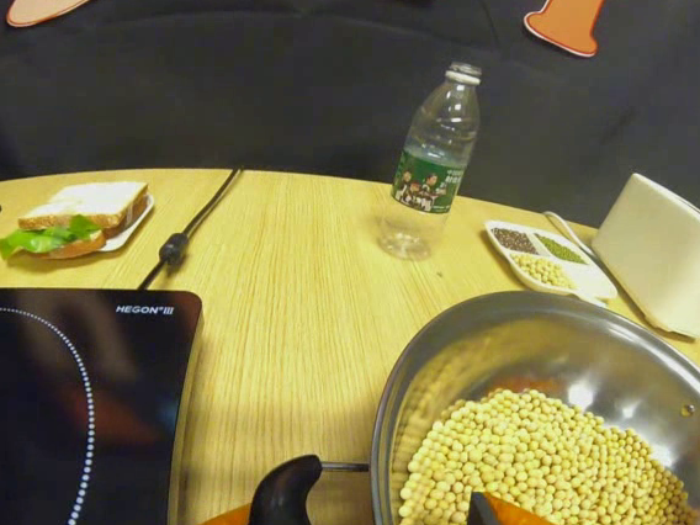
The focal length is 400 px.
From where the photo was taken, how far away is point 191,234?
365mm

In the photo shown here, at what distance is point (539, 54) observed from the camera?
1.480ft

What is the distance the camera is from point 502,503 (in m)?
0.114

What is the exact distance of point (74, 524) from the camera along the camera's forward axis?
87 mm

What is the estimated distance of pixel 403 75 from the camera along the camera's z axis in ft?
1.707

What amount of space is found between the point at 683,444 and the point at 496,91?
54.8cm

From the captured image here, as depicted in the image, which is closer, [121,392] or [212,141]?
[121,392]

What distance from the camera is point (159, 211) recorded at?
40.5 centimetres

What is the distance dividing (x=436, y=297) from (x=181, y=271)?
0.222 metres

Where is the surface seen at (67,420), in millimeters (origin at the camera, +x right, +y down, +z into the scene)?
(-126, 70, 126)

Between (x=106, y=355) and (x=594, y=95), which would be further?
(x=594, y=95)

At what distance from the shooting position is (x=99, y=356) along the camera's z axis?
0.529 ft

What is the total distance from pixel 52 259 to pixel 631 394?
503mm

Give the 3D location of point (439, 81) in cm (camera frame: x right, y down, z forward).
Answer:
(12.5, -31.2, 52.3)

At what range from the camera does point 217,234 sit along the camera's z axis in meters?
0.374

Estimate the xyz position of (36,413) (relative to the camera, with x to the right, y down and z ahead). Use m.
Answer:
(-0.145, 0.067, 0.124)

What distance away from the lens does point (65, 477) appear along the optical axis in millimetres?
103

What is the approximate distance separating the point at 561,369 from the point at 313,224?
0.965 ft

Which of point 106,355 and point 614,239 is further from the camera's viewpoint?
point 614,239

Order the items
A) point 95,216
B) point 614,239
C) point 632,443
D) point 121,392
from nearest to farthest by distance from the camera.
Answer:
point 121,392 < point 632,443 < point 95,216 < point 614,239

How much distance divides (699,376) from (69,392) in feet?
1.259

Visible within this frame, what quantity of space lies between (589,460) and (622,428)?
0.048 metres

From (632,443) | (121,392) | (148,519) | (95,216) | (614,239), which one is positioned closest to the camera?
(148,519)
